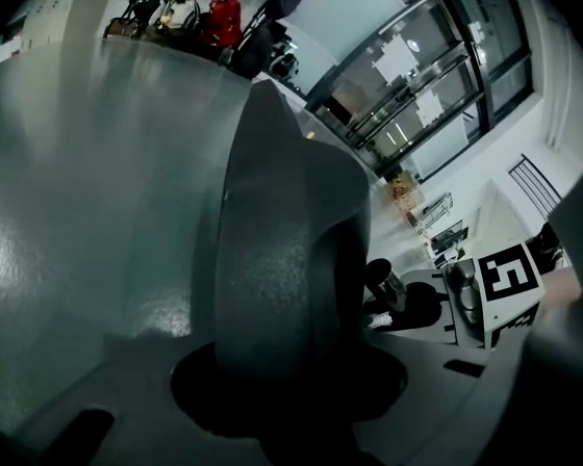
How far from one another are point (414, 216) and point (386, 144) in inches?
77.28

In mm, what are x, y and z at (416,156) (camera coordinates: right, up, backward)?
(2257, 1413, -2271)

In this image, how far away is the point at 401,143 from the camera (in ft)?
6.779

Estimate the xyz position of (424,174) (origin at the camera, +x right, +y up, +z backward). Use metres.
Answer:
(2.704, 1.240, -2.582)

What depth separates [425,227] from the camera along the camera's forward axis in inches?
125.54

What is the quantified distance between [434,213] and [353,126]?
2796 mm

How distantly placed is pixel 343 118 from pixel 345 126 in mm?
125

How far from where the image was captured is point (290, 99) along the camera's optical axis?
59.86 inches

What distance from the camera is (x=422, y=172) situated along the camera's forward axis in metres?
2.550

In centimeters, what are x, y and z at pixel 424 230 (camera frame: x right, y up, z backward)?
(329.2, 10.7, -324.7)

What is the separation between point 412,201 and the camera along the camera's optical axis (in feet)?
8.003

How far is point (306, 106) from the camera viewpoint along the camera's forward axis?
1.629 m

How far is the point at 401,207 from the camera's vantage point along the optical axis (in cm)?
256.4

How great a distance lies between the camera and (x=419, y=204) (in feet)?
8.273

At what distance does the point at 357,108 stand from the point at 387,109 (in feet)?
1.512

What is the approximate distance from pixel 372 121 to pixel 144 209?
8.619 ft

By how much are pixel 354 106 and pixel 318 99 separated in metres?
0.502

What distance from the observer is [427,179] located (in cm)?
259.7
